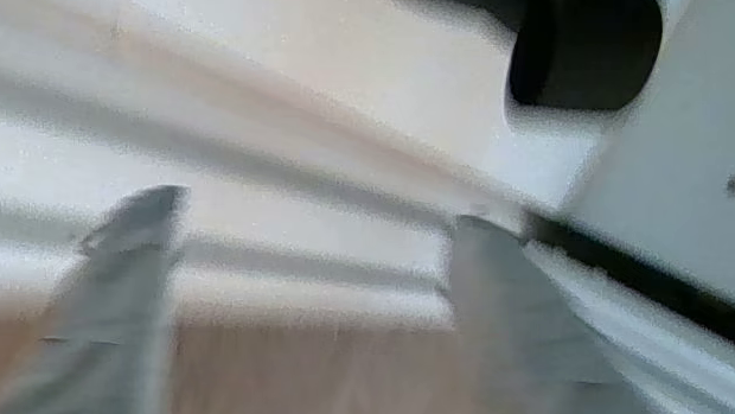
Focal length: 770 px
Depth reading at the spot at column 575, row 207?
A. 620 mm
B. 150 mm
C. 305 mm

A

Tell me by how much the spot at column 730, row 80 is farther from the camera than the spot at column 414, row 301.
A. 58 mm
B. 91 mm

B

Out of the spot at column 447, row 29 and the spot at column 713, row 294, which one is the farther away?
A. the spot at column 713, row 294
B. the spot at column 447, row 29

A

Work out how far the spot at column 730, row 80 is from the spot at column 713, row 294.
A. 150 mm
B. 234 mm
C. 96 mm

A

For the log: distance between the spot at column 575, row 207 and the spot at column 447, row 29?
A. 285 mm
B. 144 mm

A

